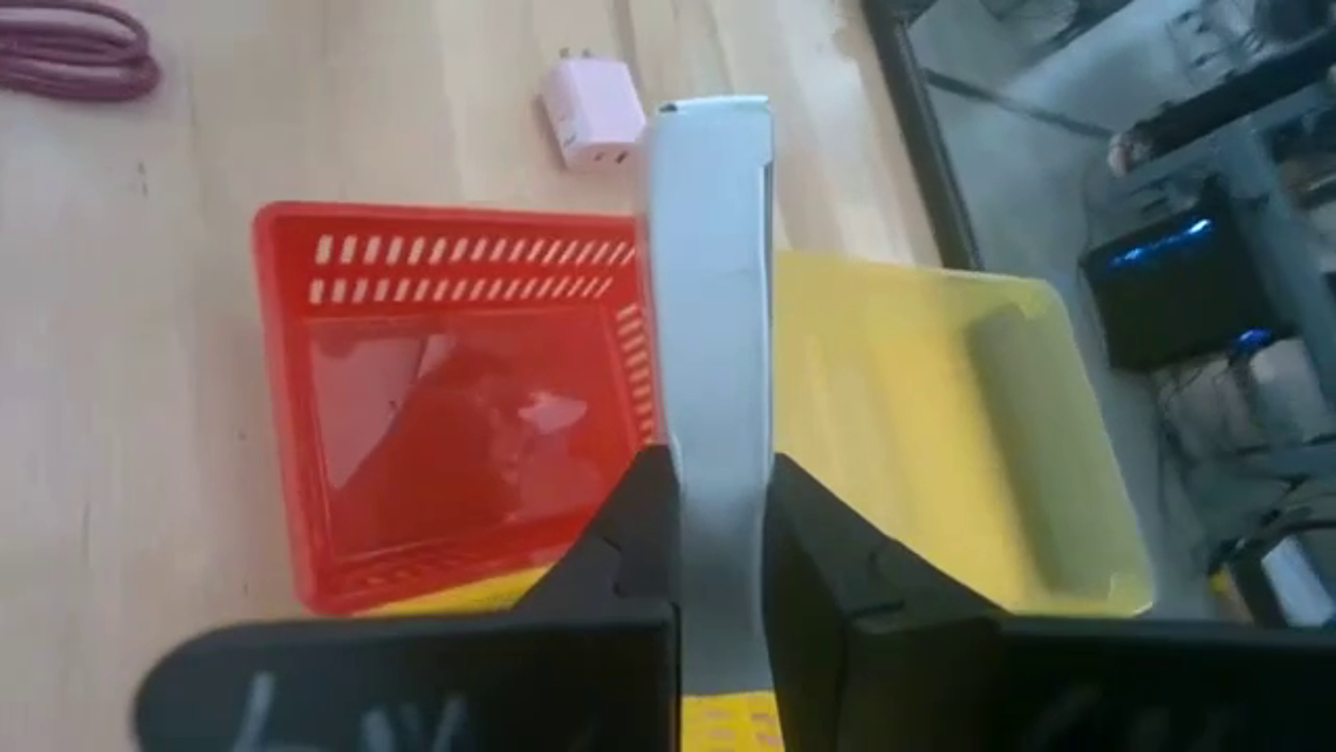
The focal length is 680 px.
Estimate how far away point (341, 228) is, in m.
0.203
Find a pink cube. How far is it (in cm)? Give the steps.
Position in the image: (591, 101)
Endpoints: (577, 59), (613, 167)
Size in the image = √((613 − 577)² + (167 − 59)²) = 114 px
Real size ≈ 4.9 cm
Depth = focal length × real size ÷ size in the image = 680 × 4.9 ÷ 114 = 29.2 cm
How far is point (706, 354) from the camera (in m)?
0.093
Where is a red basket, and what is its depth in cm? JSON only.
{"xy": [462, 347], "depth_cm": 26.3}
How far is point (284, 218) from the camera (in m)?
0.189
